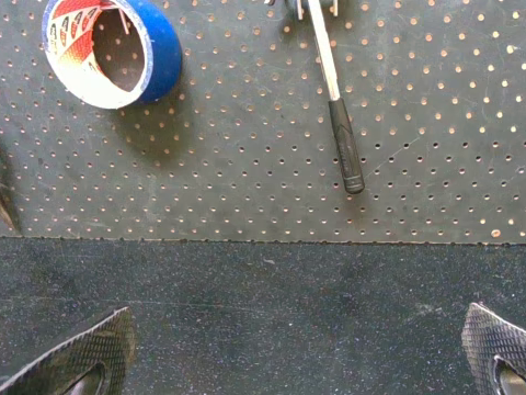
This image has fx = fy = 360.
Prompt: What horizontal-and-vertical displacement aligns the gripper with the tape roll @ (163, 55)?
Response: The offset is 117 mm to the left and 40 mm up.

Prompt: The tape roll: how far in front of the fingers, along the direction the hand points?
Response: 241 mm from the fingertips.

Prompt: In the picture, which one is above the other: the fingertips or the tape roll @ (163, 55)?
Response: The tape roll @ (163, 55) appears above the fingertips in the picture.

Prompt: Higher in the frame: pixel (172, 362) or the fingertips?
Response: In the frame, the fingertips appear higher than pixel (172, 362).

